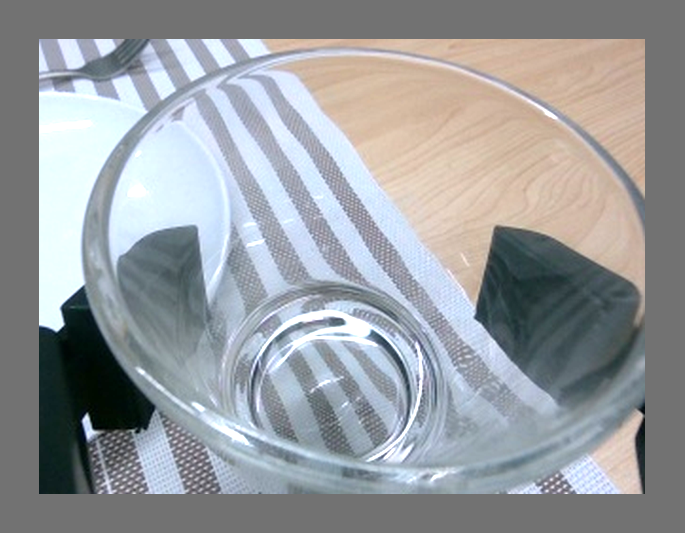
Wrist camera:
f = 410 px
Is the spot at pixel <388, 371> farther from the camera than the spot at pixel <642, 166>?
no

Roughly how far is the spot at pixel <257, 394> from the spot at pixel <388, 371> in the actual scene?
5.2 centimeters

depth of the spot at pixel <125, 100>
24.0 centimeters

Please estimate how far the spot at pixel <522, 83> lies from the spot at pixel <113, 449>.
31.6 centimeters

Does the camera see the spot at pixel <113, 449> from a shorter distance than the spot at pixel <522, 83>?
yes

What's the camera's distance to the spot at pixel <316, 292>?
17.4 centimeters

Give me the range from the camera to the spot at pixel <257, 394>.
15.4 centimeters

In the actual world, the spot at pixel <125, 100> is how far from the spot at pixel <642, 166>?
31.2 centimeters

